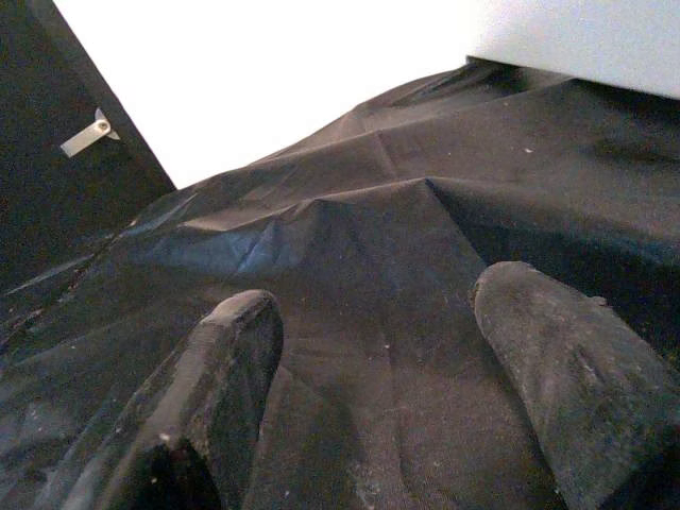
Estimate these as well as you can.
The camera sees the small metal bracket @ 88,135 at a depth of 69.8 cm.
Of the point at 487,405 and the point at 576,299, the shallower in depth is the point at 576,299.
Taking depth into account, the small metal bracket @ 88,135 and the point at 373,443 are 76.2 cm apart.
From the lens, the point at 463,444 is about 10.3 cm away.
